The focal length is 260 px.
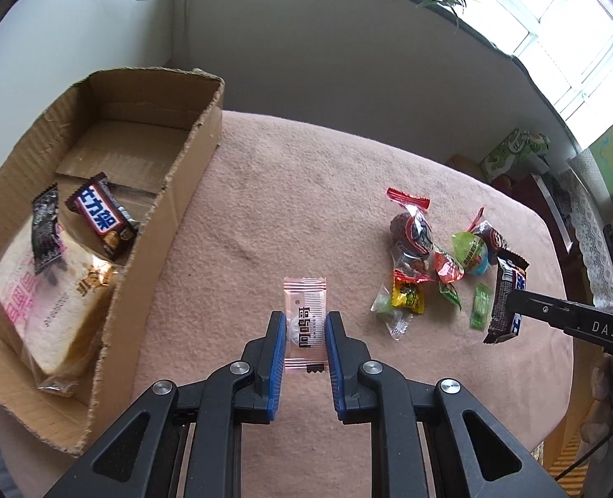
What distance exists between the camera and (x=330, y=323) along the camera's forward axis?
10.9cm

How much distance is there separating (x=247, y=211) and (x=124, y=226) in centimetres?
9.1

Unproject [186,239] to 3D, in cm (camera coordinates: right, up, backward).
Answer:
(-8.5, 0.7, -16.7)

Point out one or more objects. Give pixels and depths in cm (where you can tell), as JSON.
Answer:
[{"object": "blue-and-red label", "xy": [102, 218], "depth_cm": 13.0}, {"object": "clear sachet", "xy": [305, 322]}, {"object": "small dark packet", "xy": [45, 234]}, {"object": "pink cloth", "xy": [294, 193], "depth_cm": 20.5}]

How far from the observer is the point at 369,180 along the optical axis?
0.236 m

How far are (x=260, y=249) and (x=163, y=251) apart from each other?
6.7 cm

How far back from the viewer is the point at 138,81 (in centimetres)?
15.2

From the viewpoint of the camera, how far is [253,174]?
0.657 ft

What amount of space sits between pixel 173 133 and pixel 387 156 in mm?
221

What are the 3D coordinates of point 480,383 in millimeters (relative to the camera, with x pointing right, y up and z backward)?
(171, -131, -181)

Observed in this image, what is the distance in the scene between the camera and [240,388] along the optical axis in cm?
7.0

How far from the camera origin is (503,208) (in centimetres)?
30.4

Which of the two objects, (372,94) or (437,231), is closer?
(437,231)

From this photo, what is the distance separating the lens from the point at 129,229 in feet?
0.452

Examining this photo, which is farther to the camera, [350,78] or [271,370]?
[350,78]

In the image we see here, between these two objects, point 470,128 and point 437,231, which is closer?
point 437,231

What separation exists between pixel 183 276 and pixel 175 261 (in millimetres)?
13

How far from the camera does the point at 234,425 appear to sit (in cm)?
5.9
